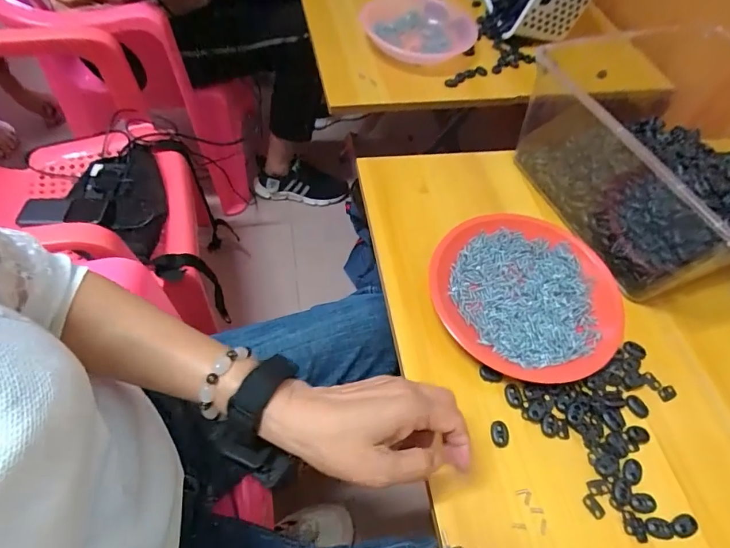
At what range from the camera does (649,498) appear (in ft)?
1.180

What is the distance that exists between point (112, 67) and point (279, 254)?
20.84 inches

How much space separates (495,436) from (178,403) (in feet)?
1.021

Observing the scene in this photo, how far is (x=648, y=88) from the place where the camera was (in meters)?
0.716

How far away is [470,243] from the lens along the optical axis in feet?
1.571

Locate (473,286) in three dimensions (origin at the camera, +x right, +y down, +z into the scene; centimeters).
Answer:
(11.5, 1.3, 45.7)

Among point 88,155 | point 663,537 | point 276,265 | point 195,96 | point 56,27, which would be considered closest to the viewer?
point 663,537

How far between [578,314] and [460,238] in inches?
5.74

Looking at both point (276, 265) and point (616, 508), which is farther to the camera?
point (276, 265)

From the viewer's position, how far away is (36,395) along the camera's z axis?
0.644ft

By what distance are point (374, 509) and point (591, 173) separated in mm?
646

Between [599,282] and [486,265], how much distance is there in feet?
0.384

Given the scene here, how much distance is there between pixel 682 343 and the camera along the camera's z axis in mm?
449

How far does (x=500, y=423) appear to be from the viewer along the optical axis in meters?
0.385

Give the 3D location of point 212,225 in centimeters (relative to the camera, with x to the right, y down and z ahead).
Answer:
(-35.0, -11.1, 97.9)

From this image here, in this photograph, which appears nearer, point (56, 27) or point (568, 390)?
point (568, 390)

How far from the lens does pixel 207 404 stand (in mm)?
294

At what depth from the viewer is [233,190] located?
3.387 ft

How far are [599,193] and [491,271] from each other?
17.4 centimetres

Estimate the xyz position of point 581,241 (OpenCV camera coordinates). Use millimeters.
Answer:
(242, -36, 478)

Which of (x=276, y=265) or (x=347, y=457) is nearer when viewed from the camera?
(x=347, y=457)

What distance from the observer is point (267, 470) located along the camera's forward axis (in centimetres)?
31.1

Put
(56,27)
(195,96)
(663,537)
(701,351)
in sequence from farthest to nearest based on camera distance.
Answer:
1. (195,96)
2. (56,27)
3. (701,351)
4. (663,537)
